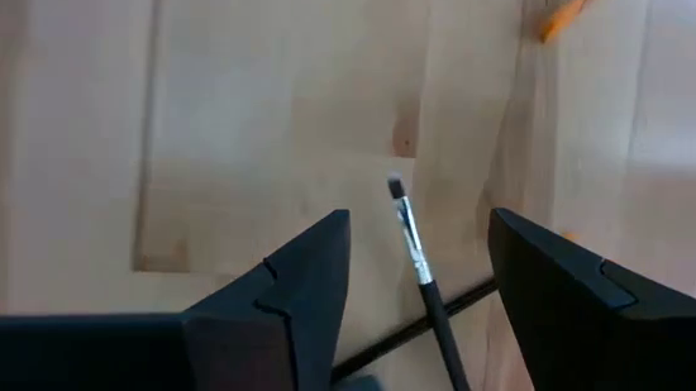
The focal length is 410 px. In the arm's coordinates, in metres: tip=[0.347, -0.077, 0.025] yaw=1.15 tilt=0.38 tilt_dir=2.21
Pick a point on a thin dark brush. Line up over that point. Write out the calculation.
Thin dark brush: at (422, 267)
Going straight down, the gripper lands at: (401, 209)
Offset right in the image ≈ 0.006 m
Offset up in the image ≈ -0.019 m
Image right, in the arm's axes = (cos(yaw), sin(yaw)) = (cos(1.15), sin(1.15)) = (0.408, 0.913)
Image up, in the arm's axes = (-sin(yaw), cos(yaw)) = (-0.913, 0.408)
Move = offset right · image right + offset up · image up = 0.006 · (0.408, 0.913) + (-0.019) · (-0.913, 0.408) = (0.020, -0.002) m
New position = tip + move = (0.347, -0.077) + (0.020, -0.002) = (0.367, -0.079) m
Distance to move = √(0.020² + (-0.002)²) = 0.02010 m
Lined up already (within 0.02 m)? 0.02010 ≥ 0.02, so no
